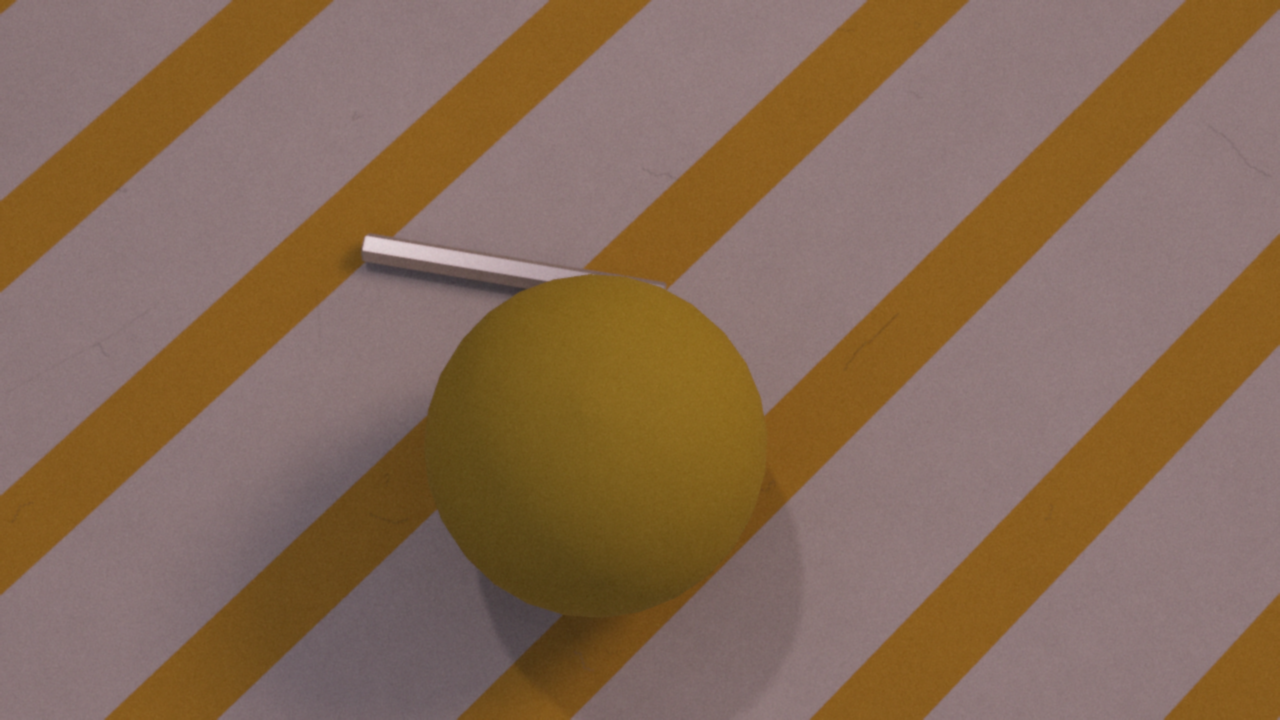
In this image, the depth of the ball at pixel (x=595, y=445) is roughly 22 cm.
The depth of pixel (x=1057, y=12) is 28 cm.
Looking through the camera, pixel (x=820, y=487) is about 26 cm away.
Pixel (x=136, y=480) appears at a camera distance of 26 cm.
